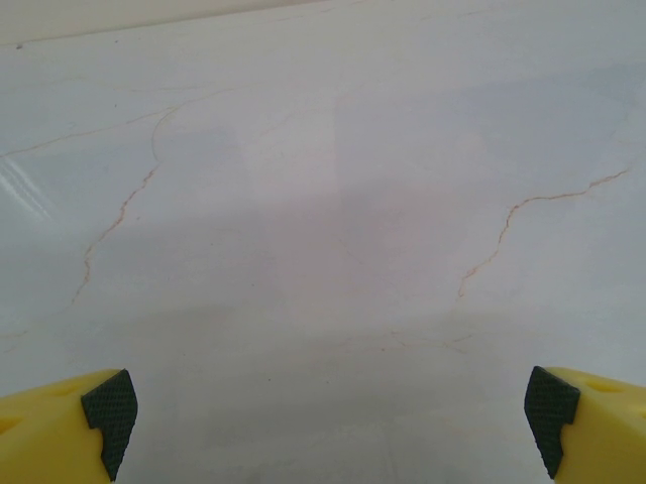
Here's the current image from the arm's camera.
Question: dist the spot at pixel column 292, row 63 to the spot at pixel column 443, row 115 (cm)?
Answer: Close to 13.2 cm.

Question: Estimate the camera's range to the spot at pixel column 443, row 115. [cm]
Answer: That's 25.4 cm.

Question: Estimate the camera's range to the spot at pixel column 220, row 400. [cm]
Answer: Maybe 15.4 cm.

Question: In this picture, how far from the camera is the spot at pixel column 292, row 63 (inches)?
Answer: About 12.3 in from the camera.

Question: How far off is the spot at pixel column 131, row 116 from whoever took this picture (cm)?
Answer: About 28.6 cm from the camera.

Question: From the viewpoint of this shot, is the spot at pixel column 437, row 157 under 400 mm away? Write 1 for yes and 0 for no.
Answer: 1

